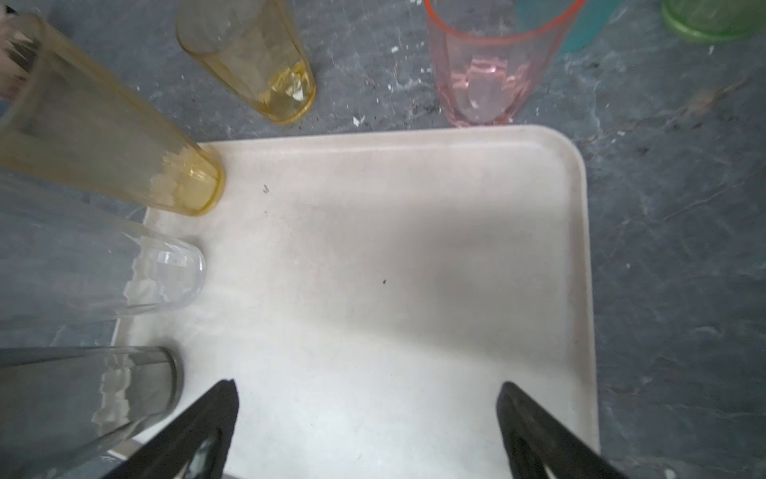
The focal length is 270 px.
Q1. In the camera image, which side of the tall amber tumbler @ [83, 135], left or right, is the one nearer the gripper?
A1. right

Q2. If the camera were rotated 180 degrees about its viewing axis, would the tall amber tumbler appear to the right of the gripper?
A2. yes

